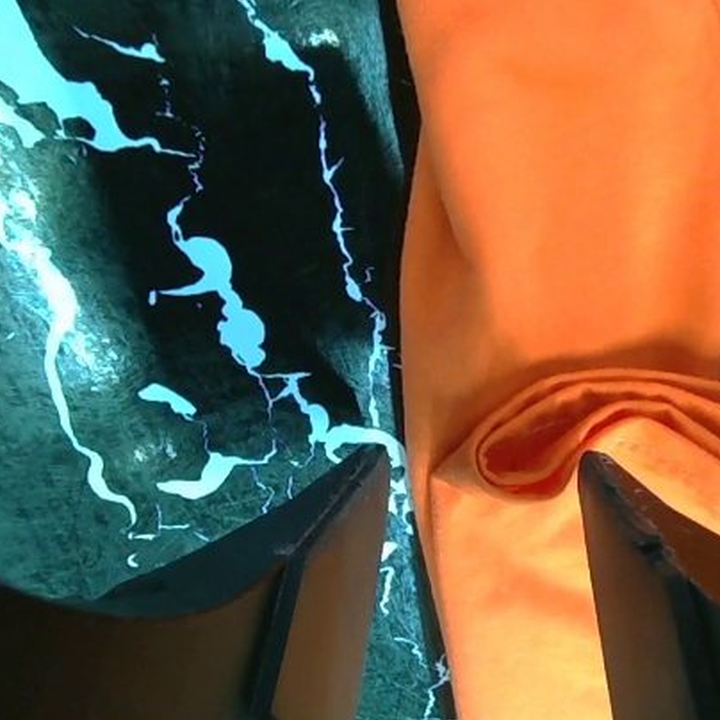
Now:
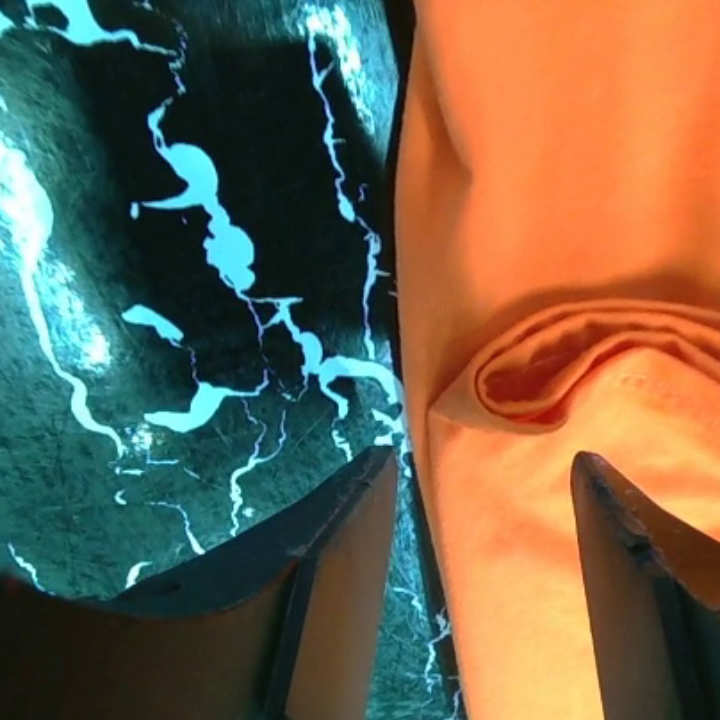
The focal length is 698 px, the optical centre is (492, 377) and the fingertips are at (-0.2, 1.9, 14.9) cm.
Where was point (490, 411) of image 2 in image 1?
[490, 479]
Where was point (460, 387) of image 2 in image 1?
[462, 456]
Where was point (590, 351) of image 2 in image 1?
[587, 420]
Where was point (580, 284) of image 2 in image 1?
[577, 353]
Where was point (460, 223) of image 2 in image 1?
[462, 305]
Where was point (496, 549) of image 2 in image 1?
[494, 603]
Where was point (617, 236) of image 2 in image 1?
[613, 308]
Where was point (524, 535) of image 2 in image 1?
[522, 589]
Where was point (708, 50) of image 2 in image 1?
[700, 139]
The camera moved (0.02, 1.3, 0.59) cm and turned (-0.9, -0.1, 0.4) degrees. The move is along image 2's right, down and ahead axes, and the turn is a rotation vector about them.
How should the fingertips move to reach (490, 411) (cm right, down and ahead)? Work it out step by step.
In image 1: (490, 479)
Lens distortion: small
With the camera's turn undone = (490, 479) rotated by (0.9, 0.1, -0.4) degrees = (492, 468)
Shift in y = 468 − 411 = 57 px
Pixels from centre = 468 − 377 = 91 px
Depth = (focal length × move down − pixels from centre × move ahead) ÷ shift = (698 × 1.3 − 91 × 0.59) ÷ 57 = (907.4 − 53.69) ÷ 57 = 853.71 ÷ 57 = 15.0 cm
Right of the camera = (x − centre x) × depth ÷ focal length = (490 − 492) × 15.0 ÷ 698 = 0.0 cm
Down from the camera = (y − centre y) × depth ÷ focal length = (411 − 377) × 15.0 ÷ 698 = 0.7 cm
Offset = (right, down, depth) − fingertips = (0.0, 0.7, 15.0) − (-0.2, 1.9, 14.9) = (0.2, -1.2, 0.1) cm
Would the fingertips close on that exact spot? maybe
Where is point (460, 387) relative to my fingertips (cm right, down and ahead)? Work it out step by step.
In image 1: (462, 456)
Lens distortion: small
With the camera's turn undone = (462, 456) rotated by (0.9, 0.1, -0.4) degrees = (464, 445)
Shift in y = 445 − 387 = 58 px
Pixels from centre = 445 − 377 = 68 px
Depth = (focal length × move down − pixels from centre × move ahead) ÷ shift = (698 × 1.3 − 68 × 0.59) ÷ 58 = (907.4 − 40.12) ÷ 58 = 867.28 ÷ 58 = 15.0 cm
Right of the camera = (x − centre x) × depth ÷ focal length = (460 − 492) × 15.0 ÷ 698 = -0.7 cm
Down from the camera = (y − centre y) × depth ÷ focal length = (387 − 377) × 15.0 ÷ 698 = 0.2 cm
Offset = (right, down, depth) − fingertips = (-0.7, 0.2, 15.0) − (-0.2, 1.9, 14.9) = (-0.5, -1.7, 0.1) cm
Would the fingertips close on that exact spot? maybe
